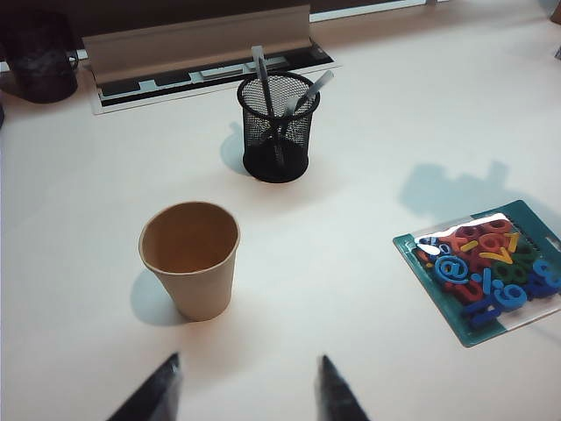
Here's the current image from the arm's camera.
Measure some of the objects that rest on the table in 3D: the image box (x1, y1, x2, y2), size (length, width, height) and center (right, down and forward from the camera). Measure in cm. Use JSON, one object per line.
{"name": "brown paper cup", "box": [138, 202, 239, 321], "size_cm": [7.3, 7.1, 9.4], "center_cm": [-7.3, 5.0, 34.5]}

